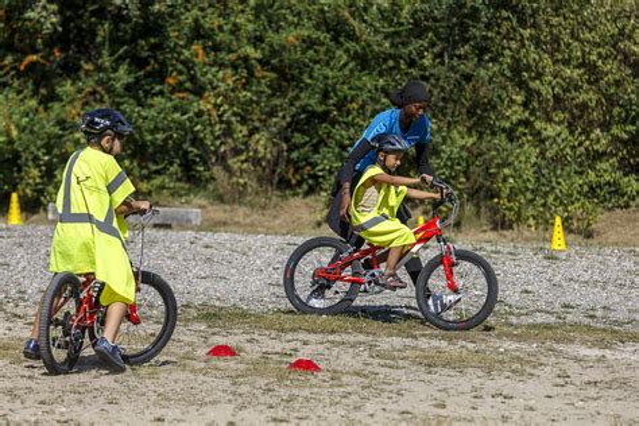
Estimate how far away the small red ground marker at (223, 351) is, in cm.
1818.7
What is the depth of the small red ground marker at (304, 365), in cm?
1714.1
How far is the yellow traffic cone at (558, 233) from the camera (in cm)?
3237.5
